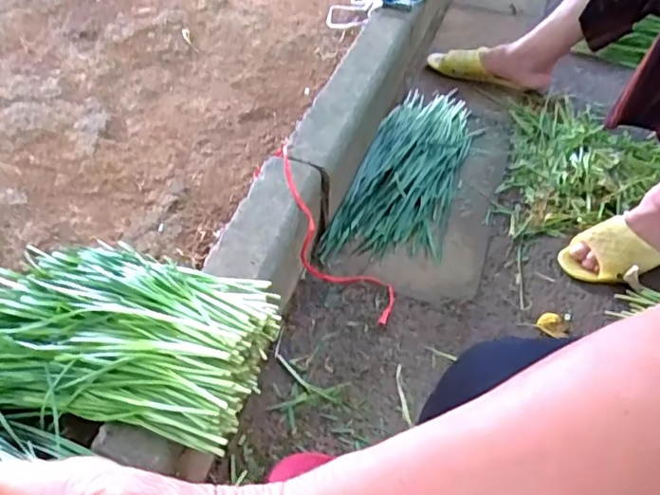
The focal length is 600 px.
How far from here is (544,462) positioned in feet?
0.675

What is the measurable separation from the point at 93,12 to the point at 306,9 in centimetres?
44.4

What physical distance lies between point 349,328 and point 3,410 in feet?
1.483

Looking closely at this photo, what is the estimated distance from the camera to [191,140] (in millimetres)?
1007

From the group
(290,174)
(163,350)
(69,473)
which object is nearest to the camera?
(69,473)

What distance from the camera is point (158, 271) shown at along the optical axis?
0.649 meters

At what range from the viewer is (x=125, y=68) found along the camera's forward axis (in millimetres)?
1121

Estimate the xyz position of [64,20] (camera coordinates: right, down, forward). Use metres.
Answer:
(-0.541, -0.464, 1.223)

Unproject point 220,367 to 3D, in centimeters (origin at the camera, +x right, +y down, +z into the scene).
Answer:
(-10.7, 11.7, 58.6)

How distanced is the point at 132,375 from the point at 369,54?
752 millimetres

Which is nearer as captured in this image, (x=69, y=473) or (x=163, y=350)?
(x=69, y=473)

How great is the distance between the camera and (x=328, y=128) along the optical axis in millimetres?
975

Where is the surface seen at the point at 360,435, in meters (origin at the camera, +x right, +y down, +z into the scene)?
(0.039, 0.239, 0.761)

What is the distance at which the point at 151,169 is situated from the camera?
953 mm

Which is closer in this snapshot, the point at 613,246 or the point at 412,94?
the point at 613,246

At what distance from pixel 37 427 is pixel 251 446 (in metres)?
0.254

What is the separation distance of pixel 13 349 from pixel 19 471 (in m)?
0.476

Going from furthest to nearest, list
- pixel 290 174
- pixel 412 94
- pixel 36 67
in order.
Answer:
1. pixel 412 94
2. pixel 36 67
3. pixel 290 174

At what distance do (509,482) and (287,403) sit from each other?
24.47 inches

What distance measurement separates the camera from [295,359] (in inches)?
33.04

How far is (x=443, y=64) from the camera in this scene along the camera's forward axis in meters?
1.285

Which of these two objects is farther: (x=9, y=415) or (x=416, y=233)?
(x=416, y=233)

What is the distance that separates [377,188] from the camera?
1.033m
